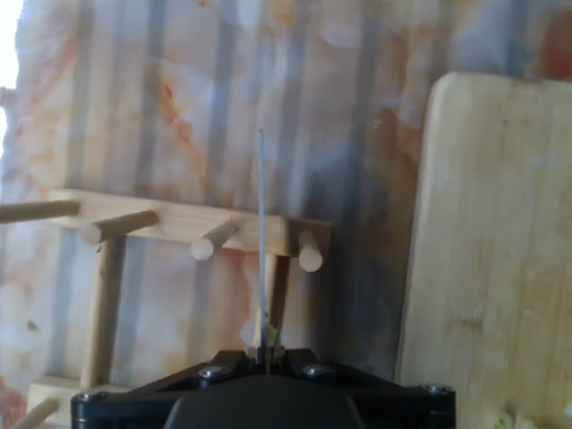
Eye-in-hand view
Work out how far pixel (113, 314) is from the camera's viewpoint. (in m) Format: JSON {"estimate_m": 0.312}
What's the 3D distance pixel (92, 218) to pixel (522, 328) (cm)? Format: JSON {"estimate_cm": 24.1}
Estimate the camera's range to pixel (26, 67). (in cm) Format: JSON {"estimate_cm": 30.3}
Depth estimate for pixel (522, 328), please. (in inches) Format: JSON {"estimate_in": 11.5}
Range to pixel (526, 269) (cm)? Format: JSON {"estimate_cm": 28.9}
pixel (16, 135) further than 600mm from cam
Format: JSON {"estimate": false}
